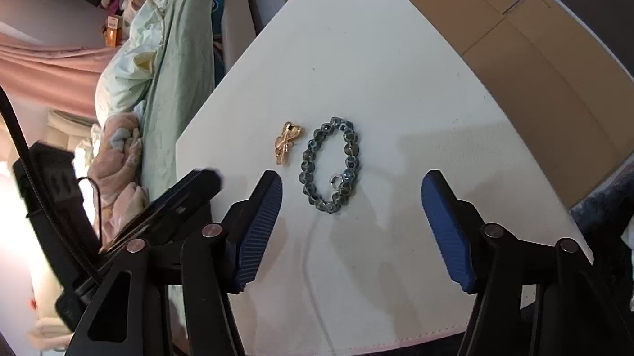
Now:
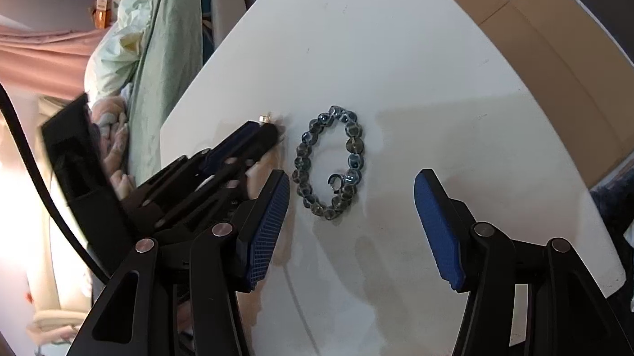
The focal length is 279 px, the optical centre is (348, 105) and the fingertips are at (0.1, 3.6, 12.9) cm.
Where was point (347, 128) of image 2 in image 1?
[345, 135]
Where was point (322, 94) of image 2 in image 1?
[324, 105]
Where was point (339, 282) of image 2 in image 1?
[341, 270]
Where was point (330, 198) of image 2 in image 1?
[331, 195]
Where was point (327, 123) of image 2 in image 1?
[328, 132]
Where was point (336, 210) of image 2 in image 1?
[336, 204]
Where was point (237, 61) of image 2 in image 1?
[248, 82]
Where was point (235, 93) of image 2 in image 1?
[248, 111]
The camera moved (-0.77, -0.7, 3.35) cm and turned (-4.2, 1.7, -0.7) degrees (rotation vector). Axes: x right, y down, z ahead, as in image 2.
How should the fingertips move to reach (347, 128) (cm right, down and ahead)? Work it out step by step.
Match in image 1: (345, 135)
Lens distortion: small
Without the rotation = (345, 135) rotated by (4.2, -1.7, 0.7) degrees = (337, 114)
Shift in y = 114 - 128 = -14 px
Pixels from centre = 114 - 105 = 9 px
Depth = (focal length * move down - pixels from centre * move ahead) / shift = (279 * (-0.7) - 9 * 3.35) / (-14) = (-195.3 - 30.15) / (-14) = -225.45 / (-14) = 16.1 cm
Right of the camera = (x - centre x) * depth / focal length = (347 - 348) * 16.1 / 279 = -0.1 cm
Down from the camera = (y - centre y) * depth / focal length = (128 - 105) * 16.1 / 279 = 1.3 cm
Offset = (right, down, depth) - fingertips = (-0.1, 1.3, 16.1) - (0.1, 3.6, 12.9) = (-0.2, -2.3, 3.2) cm
If I closed now, would that point be between the fingertips? no
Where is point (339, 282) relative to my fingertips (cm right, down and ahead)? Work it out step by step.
Match in image 1: (341, 270)
Lens distortion: too large to triangulate
Depth: about 15.3 cm
Right of the camera: about -0.6 cm
Down from the camera: about 11.5 cm
Offset = (right, down, depth) - fingertips = (-0.6, 11.5, 15.3) - (0.1, 3.6, 12.9) = (-0.7, 7.9, 2.4) cm
If I closed now, would that point be between the fingertips? no
